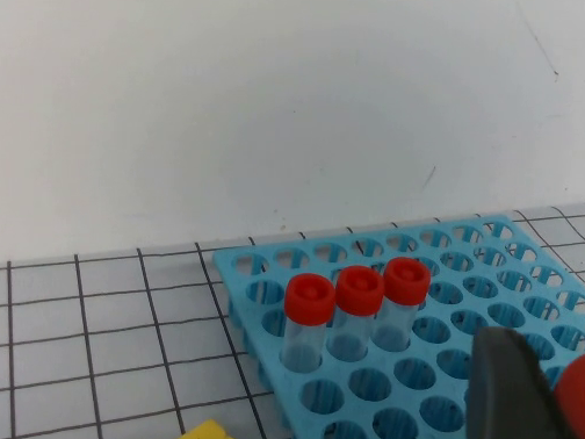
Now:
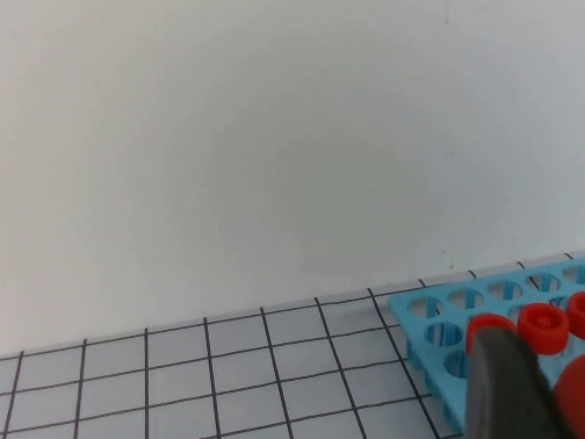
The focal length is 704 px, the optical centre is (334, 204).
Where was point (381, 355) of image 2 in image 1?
[201, 311]
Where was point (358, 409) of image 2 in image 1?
[169, 364]
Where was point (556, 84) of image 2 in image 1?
[399, 55]
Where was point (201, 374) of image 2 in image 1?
out of view
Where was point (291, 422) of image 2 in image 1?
[96, 376]
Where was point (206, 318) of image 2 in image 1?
[10, 262]
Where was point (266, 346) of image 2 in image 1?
[76, 296]
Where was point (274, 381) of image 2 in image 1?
[81, 333]
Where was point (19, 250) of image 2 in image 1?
out of view
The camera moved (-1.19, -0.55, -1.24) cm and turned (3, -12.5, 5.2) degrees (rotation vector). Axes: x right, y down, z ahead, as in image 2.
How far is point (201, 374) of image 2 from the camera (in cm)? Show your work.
Same point in image 1: out of view, so can't triangulate
Depth by eye ~ 57.5 cm
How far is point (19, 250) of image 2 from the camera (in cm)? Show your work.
Same point in image 1: out of view, so can't triangulate
Depth by eye ~ 56.2 cm
